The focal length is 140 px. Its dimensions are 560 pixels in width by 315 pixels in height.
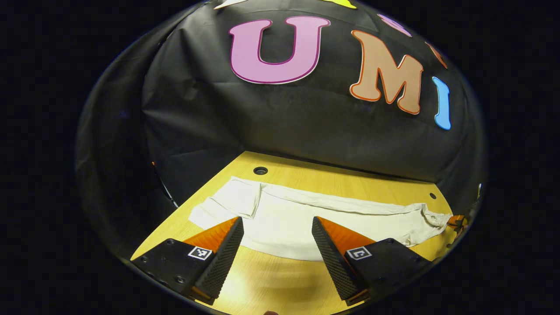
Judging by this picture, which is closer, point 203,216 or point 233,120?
point 203,216

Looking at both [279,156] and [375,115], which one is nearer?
[375,115]

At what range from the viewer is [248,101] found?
330 mm

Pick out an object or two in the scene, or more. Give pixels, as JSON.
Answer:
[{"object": "yellow wooden table", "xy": [271, 275]}]

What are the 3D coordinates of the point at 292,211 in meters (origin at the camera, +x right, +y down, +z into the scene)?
(0.026, 0.122, 0.272)

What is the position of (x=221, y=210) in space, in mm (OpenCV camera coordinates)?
(-124, 122, 260)

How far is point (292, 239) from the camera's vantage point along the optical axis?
0.701 feet

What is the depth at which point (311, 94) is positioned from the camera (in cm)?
27.9

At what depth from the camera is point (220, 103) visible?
0.349 m

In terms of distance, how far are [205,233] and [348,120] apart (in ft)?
1.189

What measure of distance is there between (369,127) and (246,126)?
342 mm

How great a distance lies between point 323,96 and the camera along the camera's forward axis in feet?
0.902

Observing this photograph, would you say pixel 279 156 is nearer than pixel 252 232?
No

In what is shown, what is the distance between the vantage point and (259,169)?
1.366 feet

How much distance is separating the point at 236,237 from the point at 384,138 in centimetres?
40.3

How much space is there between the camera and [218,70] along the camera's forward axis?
0.266 m

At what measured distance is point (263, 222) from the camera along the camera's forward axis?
0.797 feet

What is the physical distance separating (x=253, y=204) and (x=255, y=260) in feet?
0.455
